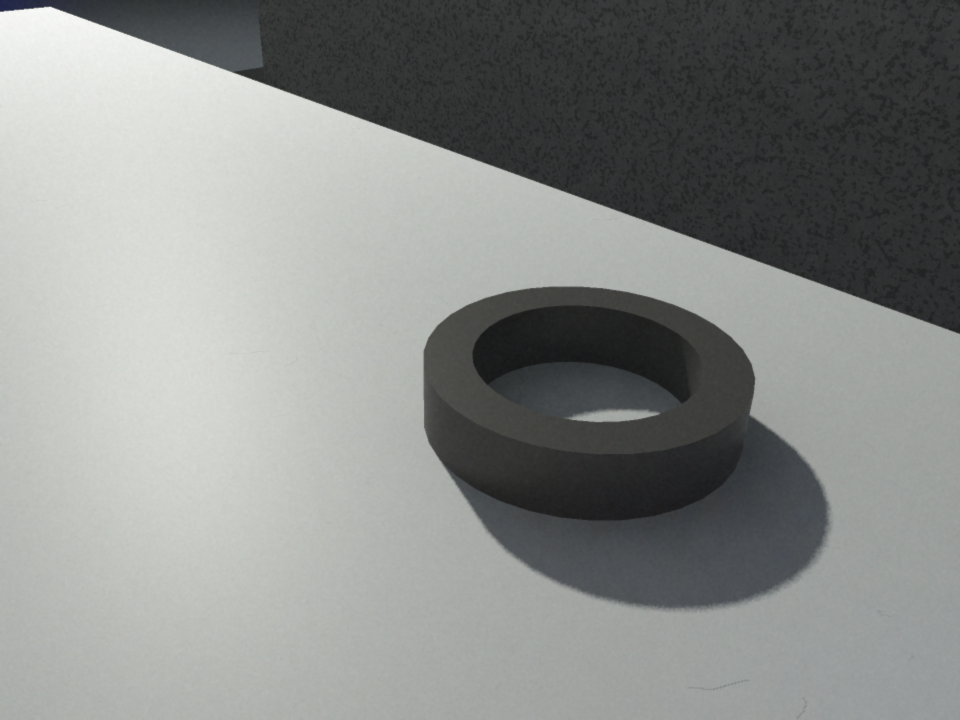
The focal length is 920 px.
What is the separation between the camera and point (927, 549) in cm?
26.3

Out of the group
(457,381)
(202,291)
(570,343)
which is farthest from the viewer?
(202,291)

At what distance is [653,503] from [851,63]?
1.553 ft

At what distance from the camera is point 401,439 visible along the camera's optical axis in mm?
303

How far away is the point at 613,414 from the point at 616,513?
0.057 m

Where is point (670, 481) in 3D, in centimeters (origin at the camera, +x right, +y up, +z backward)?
(5.5, -3.5, -26.8)

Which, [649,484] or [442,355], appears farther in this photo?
[442,355]

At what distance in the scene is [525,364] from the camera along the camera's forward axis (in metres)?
0.345

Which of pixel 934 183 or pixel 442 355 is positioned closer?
pixel 442 355

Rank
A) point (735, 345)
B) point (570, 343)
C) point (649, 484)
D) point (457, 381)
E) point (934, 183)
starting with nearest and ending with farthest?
point (649, 484)
point (457, 381)
point (735, 345)
point (570, 343)
point (934, 183)

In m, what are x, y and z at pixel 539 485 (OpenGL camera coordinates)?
(0.017, -0.036, -0.268)

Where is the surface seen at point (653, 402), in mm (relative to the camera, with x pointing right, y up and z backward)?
(61, -15, -327)

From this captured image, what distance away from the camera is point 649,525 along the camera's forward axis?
269mm

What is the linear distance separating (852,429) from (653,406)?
0.067 meters

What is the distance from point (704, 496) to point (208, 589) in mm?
146

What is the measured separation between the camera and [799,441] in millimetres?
308

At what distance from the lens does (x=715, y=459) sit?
275 millimetres

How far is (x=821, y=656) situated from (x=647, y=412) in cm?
11.1

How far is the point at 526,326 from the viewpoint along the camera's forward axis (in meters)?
0.337

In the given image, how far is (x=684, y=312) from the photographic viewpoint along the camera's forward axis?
1.098ft

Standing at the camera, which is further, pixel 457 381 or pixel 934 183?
pixel 934 183

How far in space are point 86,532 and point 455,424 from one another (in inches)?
4.31

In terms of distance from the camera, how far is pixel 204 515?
0.268 metres
